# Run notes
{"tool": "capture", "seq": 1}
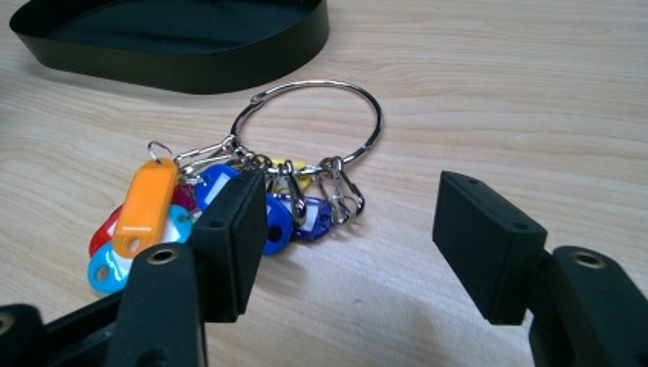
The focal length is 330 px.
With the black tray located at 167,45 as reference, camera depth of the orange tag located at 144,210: closer.
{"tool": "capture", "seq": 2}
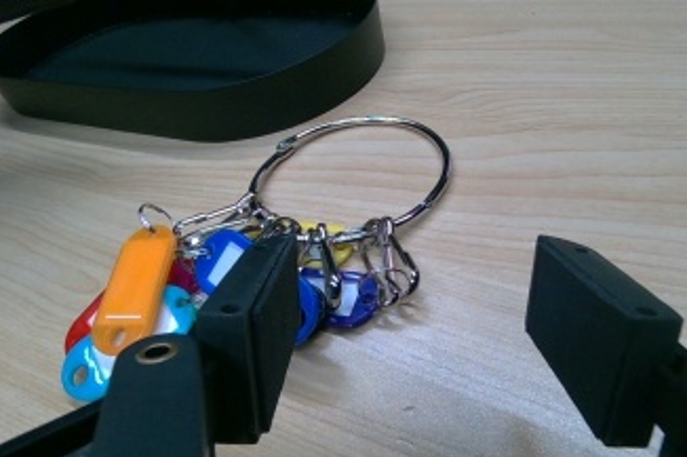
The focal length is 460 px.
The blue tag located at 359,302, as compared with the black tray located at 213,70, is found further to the right in the image.
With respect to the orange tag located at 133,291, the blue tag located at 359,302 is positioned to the right in the frame.
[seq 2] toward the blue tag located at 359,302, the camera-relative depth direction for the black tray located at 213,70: closer
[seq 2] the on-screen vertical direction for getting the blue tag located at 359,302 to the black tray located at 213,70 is up
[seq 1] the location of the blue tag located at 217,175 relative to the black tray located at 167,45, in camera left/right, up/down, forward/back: 3.6 inches to the right, 4.6 inches down and 5.9 inches back
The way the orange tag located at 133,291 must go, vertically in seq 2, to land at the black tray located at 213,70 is up.
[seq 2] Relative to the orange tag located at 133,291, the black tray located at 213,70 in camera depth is farther.
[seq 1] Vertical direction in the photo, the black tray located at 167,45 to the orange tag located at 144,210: down.
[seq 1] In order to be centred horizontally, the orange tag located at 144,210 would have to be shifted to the right.
